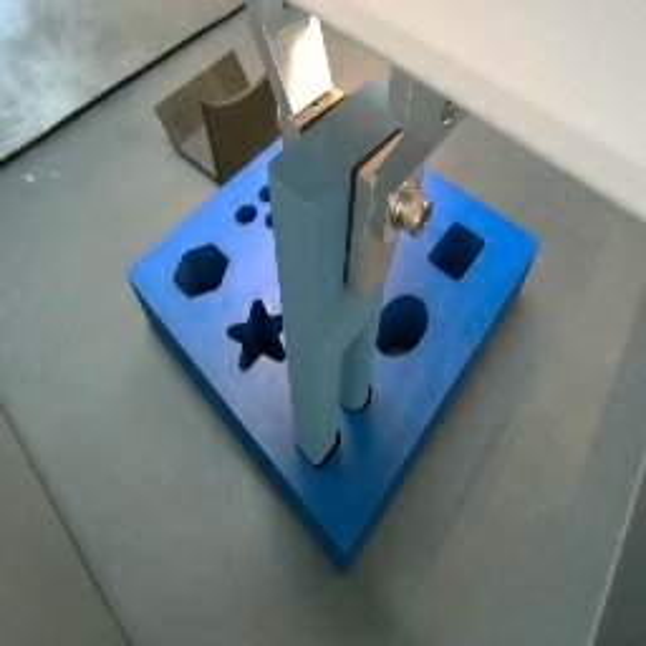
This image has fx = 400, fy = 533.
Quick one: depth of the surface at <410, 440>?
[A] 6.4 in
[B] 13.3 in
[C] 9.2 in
C

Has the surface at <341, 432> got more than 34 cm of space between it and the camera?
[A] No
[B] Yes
A

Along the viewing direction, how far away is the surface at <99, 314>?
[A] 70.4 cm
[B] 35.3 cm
B

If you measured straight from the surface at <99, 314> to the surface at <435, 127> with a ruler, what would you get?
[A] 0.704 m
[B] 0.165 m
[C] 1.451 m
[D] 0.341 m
D

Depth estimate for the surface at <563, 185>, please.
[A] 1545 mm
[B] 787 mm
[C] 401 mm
C

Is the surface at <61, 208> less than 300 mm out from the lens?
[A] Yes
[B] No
B

